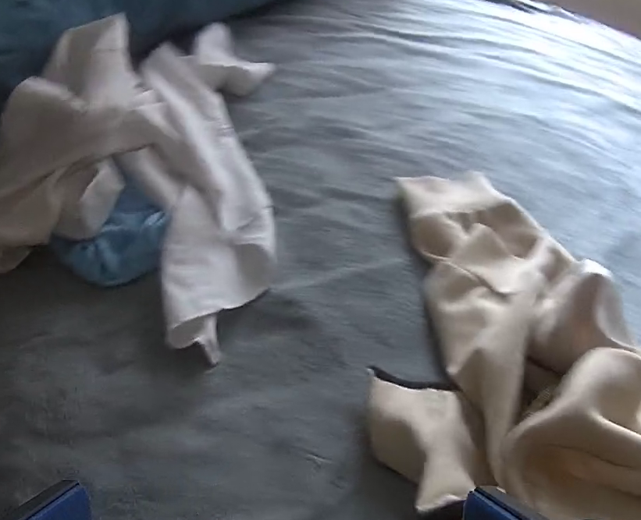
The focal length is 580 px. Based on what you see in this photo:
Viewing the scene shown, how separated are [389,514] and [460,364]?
0.438 feet

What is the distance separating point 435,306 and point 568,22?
101.8cm

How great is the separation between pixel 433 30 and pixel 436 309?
0.692 meters

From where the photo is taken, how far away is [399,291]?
0.553 metres

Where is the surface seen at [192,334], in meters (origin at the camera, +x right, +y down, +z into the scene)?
(-0.106, 0.061, 0.479)

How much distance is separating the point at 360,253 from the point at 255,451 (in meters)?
0.237

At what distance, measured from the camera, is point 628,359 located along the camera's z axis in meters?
0.300

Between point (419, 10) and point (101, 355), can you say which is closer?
point (101, 355)

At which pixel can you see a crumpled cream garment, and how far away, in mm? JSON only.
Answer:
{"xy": [571, 385], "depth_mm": 289}

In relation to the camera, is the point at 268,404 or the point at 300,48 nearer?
the point at 268,404

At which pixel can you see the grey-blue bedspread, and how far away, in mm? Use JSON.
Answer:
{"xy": [546, 111], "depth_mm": 838}

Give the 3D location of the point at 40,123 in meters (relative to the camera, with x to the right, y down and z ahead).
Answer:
(-0.270, -0.144, 0.525)

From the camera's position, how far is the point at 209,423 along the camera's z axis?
1.431ft

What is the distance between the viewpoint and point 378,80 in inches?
33.18

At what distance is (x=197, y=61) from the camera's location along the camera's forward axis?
74.1 cm

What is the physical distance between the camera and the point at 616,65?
3.440 ft

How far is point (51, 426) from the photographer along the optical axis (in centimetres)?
41.9

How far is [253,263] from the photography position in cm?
55.3

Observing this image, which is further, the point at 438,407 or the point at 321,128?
the point at 321,128
